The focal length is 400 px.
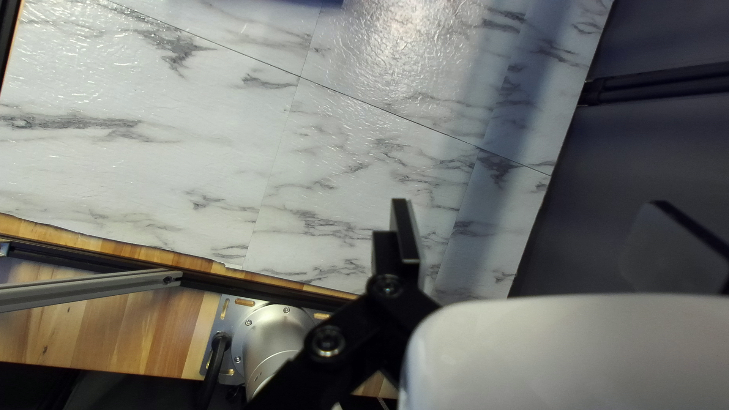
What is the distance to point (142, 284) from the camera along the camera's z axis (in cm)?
47.4

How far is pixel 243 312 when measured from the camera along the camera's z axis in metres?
0.572

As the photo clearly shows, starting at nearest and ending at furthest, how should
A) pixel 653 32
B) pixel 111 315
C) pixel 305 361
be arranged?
pixel 305 361 → pixel 111 315 → pixel 653 32

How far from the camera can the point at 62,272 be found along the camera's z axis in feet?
1.621

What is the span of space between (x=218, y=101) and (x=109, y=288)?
0.836 ft

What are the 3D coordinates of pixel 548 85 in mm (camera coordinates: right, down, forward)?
(323, -202, 662)

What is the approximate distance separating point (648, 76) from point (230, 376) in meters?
0.762

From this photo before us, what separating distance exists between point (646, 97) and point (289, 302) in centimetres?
61.3

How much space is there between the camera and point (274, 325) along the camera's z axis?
0.529 meters

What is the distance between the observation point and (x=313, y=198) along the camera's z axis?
1.881ft

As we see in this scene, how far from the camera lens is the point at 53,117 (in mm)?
462

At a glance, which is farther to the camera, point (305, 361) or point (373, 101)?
point (373, 101)

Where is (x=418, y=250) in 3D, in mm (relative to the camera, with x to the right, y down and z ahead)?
(19, 12, 116)

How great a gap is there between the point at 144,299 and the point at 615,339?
1.877ft

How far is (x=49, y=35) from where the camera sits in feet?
1.467

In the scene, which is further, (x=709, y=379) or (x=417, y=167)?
(x=417, y=167)

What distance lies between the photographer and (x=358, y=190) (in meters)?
0.593

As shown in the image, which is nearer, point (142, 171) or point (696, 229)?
point (696, 229)

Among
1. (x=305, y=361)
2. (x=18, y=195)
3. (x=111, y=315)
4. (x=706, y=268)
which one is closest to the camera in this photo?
(x=305, y=361)

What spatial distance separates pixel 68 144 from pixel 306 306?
367mm

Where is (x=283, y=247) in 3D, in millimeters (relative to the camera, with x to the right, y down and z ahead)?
(-100, 57, 572)

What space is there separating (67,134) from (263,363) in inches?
13.87

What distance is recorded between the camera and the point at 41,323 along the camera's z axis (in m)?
0.499
